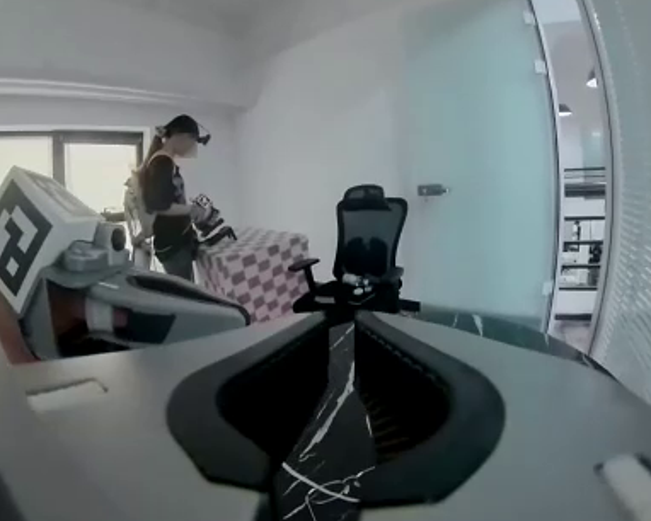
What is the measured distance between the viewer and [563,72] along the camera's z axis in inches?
49.30

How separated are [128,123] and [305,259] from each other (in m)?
2.35

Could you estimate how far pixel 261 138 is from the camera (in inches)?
98.29

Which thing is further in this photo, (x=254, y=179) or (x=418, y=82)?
(x=254, y=179)

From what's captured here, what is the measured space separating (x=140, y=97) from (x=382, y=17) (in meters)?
2.29

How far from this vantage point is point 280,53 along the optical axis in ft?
6.71

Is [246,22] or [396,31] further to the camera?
[246,22]

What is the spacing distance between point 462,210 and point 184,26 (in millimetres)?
3287

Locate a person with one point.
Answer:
[169, 200]

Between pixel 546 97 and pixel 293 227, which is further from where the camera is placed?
pixel 293 227

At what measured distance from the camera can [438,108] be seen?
4.613ft

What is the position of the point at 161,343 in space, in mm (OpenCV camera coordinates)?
(-103, 57, 155)

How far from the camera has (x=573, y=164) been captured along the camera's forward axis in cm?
353.0

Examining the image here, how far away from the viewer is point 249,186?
9.168 feet

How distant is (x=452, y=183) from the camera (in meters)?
1.54

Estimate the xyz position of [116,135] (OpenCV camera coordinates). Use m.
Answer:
(-2.250, -1.158, 2.102)

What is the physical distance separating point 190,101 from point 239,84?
69.1 cm

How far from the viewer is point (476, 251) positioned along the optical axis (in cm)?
160.4
